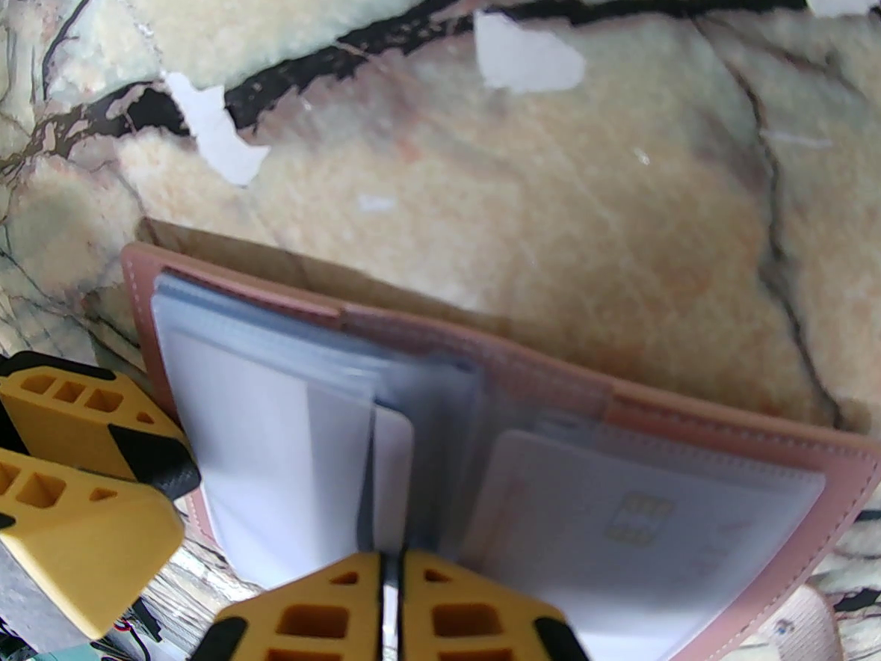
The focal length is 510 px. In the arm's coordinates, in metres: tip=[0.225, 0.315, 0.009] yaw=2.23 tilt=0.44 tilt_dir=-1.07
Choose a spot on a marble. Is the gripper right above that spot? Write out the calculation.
Marble: at (530, 60)
Where the gripper would land: (405, 531)
Gap right in the picture: about 0.013 m
Gap up in the picture: about 0.084 m
Picture right, in the arm's axes = (cos(yaw), sin(yaw)) = (cos(2.23), sin(2.23)) = (-0.612, 0.790)
Picture up, in the arm's axes = (-sin(yaw), cos(yaw)) = (-0.790, -0.612)
Move = gap right * picture right + gap up * picture up = 0.013 * (-0.612, 0.790) + 0.084 * (-0.790, -0.612) = (-0.074, -0.041) m
Target = tip + move = (0.225, 0.315) + (-0.074, -0.041) = (0.151, 0.274) m
Distance to move = sqrt((-0.074)^2 + (-0.041)^2) = 0.085 m
Lined up (within 0.02 m)? 0.085 >= 0.02, so no
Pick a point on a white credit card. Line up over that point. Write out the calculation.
White credit card: at (394, 463)
Where the gripper would land: (405, 531)
Gap right in the picture: about -0.002 m
Gap up in the picture: about 0.018 m
Picture right, in the arm's axes = (cos(yaw), sin(yaw)) = (cos(2.23), sin(2.23)) = (-0.612, 0.790)
Picture up, in the arm's axes = (-sin(yaw), cos(yaw)) = (-0.790, -0.612)
Move = gap right * picture right + gap up * picture up = -0.002 * (-0.612, 0.790) + 0.018 * (-0.790, -0.612) = (-0.013, -0.013) m
Target = tip + move = (0.225, 0.315) + (-0.013, -0.013) = (0.212, 0.302) m
Distance to move = sqrt((-0.013)^2 + (-0.013)^2) = 0.018 m
Already lined up (within 0.02 m)? 0.018 < 0.02, so yes
